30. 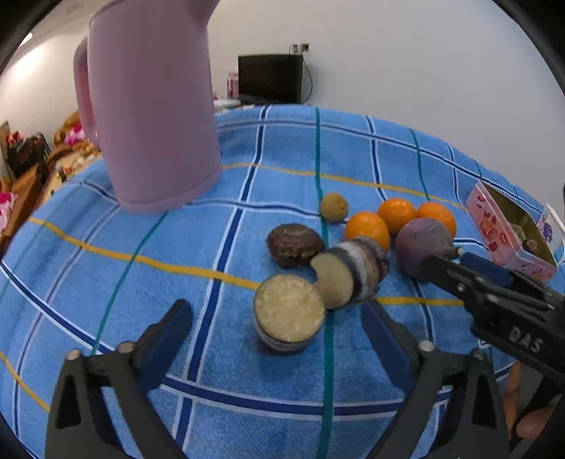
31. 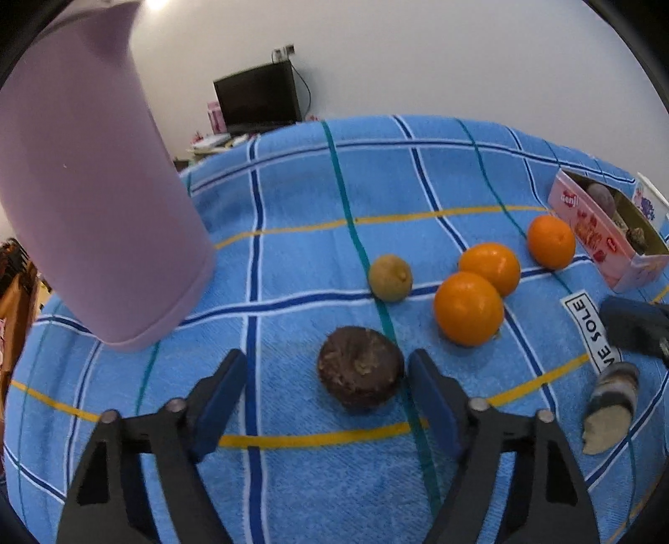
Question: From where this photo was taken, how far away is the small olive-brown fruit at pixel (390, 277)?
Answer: ~0.136m

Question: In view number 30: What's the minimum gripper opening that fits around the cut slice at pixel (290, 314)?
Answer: ~0.036m

